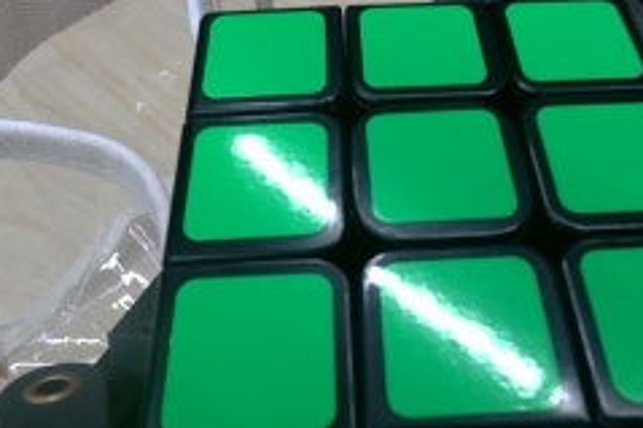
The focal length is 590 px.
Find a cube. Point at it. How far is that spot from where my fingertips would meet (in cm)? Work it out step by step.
Where the fingertips would meet: pixel (408, 265), depth: about 11.2 cm
Cube: pixel (474, 421), depth: about 5.8 cm
Ahead = object depth - fingertip depth = 5.8 - 11.2 = -5.4 cm
Right of the fingertips: about 0.2 cm
Down from the fingertips: about 1.2 cm
Distance = sqrt(ahead^2 + right^2 + down^2) = sqrt((-5.4)^2 + 0.2^2 + 1.2^2) = 5.5 cm
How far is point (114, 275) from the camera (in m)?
0.31
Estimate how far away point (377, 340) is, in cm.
6.3
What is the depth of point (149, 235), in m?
0.32
